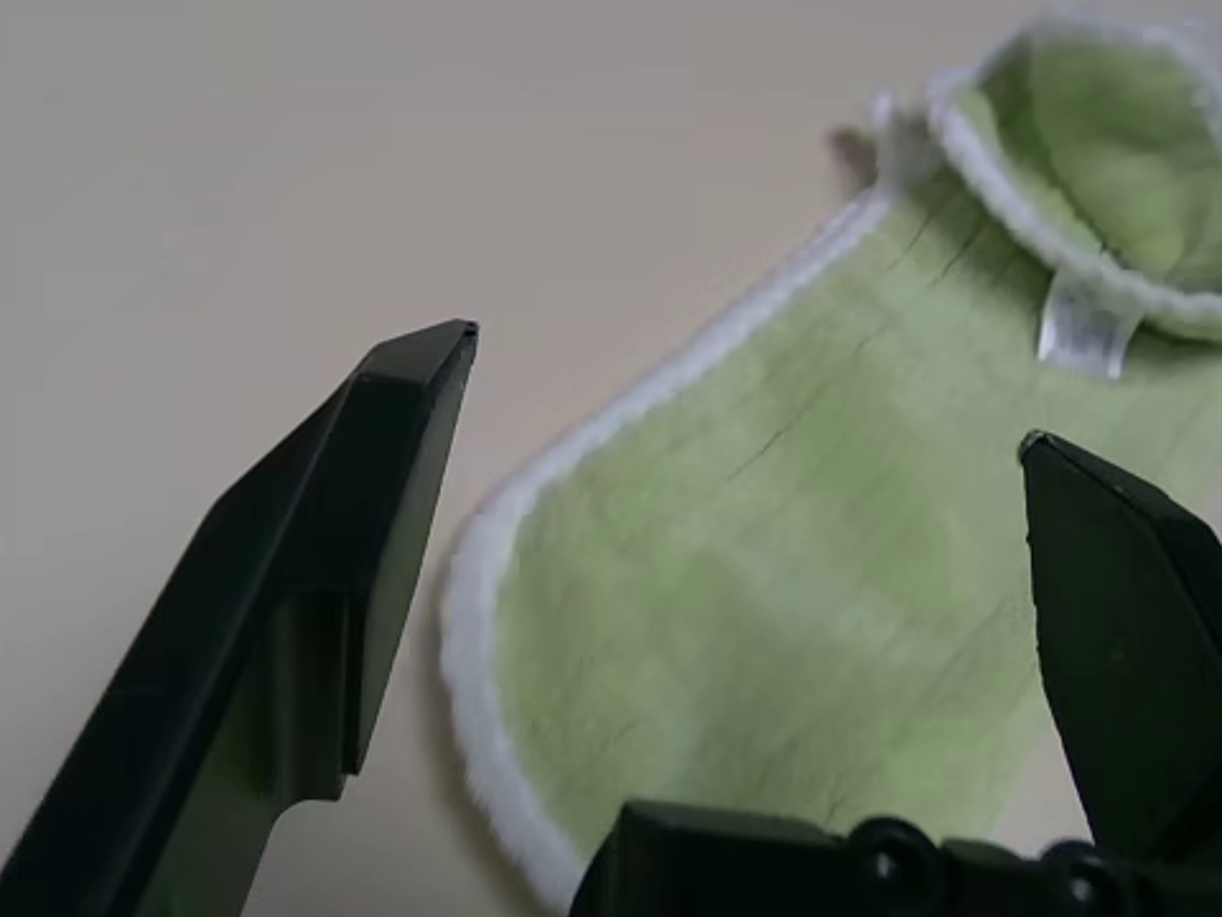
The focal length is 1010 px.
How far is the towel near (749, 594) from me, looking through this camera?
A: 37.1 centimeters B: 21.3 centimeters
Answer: B
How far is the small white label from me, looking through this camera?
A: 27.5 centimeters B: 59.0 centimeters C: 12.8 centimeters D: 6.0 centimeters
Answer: A
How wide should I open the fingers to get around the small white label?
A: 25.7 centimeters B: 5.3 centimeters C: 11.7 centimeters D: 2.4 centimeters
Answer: D
